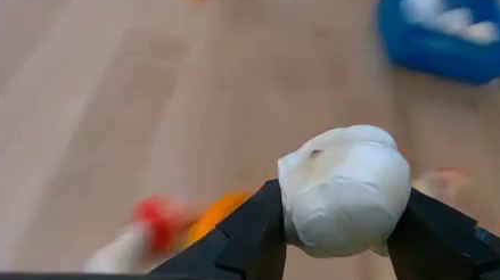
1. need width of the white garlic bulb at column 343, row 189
Roughly 3.1cm.
